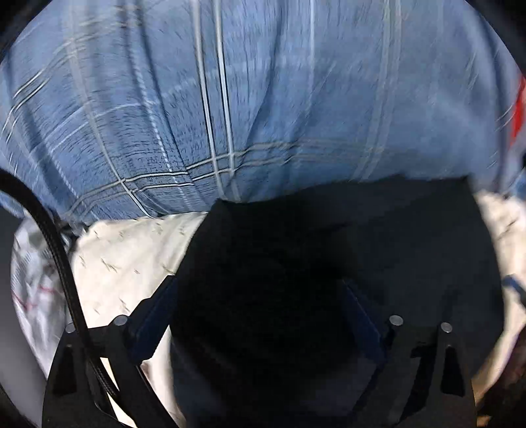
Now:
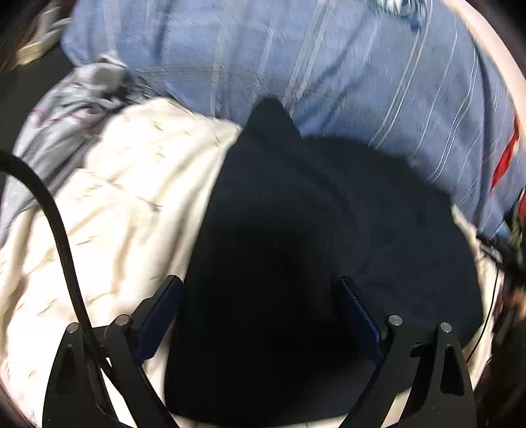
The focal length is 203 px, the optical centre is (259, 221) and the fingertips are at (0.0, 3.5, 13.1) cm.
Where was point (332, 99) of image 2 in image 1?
[281, 154]
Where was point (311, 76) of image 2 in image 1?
[234, 136]
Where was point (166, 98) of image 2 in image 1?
[101, 221]
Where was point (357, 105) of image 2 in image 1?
[322, 141]
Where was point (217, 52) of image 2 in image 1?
[111, 165]
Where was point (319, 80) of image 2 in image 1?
[249, 134]
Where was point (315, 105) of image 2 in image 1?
[259, 172]
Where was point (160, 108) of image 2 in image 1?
[103, 231]
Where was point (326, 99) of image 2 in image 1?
[272, 158]
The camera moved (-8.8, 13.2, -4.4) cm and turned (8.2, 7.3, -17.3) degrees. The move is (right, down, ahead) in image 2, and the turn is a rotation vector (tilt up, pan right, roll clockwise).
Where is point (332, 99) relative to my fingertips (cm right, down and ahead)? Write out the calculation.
Same point in image 1: (281, 154)
Lens distortion: too large to triangulate
Estimated depth ~ 22.4 cm
Right of the camera ~ 9.7 cm
Down from the camera ~ -16.2 cm
From the fingertips = (right, down, depth) - fingertips = (9.7, -16.2, 22.4) - (0.0, 3.5, 13.1) = (9.7, -19.7, 9.3) cm
Is that point where the fingertips would close? no
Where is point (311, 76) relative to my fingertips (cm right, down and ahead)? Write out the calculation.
Same point in image 1: (234, 136)
Lens distortion: too large to triangulate
Estimated depth ~ 20.5 cm
Right of the camera ~ 6.6 cm
Down from the camera ~ -18.5 cm
From the fingertips = (right, down, depth) - fingertips = (6.6, -18.5, 20.5) - (0.0, 3.5, 13.1) = (6.6, -22.0, 7.4) cm
Is that point where the fingertips would close? no
